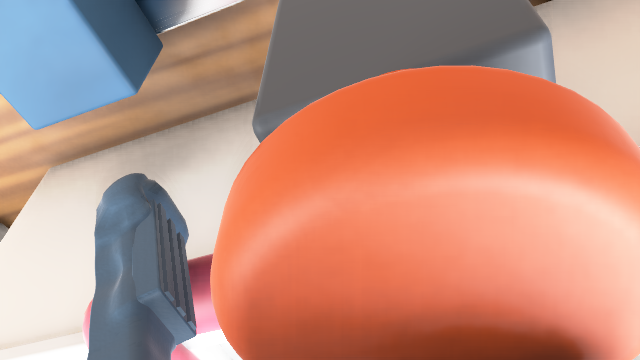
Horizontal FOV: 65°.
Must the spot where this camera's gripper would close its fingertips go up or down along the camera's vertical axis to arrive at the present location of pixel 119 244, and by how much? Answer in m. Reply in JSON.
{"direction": "down", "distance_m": 0.018}

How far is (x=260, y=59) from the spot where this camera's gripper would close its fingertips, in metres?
0.13

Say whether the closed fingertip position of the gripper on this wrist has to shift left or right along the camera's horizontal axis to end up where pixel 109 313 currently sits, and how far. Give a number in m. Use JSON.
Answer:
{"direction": "left", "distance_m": 0.038}

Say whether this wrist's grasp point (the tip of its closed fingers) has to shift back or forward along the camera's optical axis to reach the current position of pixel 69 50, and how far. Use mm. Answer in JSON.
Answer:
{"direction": "forward", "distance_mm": 55}

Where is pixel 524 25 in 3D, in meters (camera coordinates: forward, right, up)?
(0.061, 0.025, 0.019)

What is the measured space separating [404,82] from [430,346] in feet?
0.08

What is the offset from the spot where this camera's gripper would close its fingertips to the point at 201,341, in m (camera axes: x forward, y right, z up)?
(0.038, -0.037, -0.056)

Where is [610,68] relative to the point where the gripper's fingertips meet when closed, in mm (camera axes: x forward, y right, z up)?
(48, 98, 33)

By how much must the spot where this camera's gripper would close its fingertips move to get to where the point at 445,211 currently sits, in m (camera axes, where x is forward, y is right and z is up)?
(-0.087, 0.010, -0.007)

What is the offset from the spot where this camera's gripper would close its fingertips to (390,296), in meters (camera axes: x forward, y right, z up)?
(-0.080, 0.007, -0.014)

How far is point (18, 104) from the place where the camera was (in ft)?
0.63

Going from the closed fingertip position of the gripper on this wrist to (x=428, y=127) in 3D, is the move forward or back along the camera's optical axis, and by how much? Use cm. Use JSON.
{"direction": "back", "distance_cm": 8.8}

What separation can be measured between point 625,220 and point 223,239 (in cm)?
3.1

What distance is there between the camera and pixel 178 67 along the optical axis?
0.797 ft

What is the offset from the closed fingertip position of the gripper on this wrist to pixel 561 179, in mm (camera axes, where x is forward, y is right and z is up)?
(-88, 17, -5)

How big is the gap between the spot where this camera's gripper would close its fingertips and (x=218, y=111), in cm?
14.8

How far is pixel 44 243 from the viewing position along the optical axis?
0.745ft

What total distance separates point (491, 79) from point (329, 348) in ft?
0.09

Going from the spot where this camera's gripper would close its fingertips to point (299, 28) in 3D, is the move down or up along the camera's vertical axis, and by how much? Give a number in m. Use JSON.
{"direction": "up", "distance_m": 0.021}

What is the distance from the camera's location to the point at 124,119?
0.865 feet
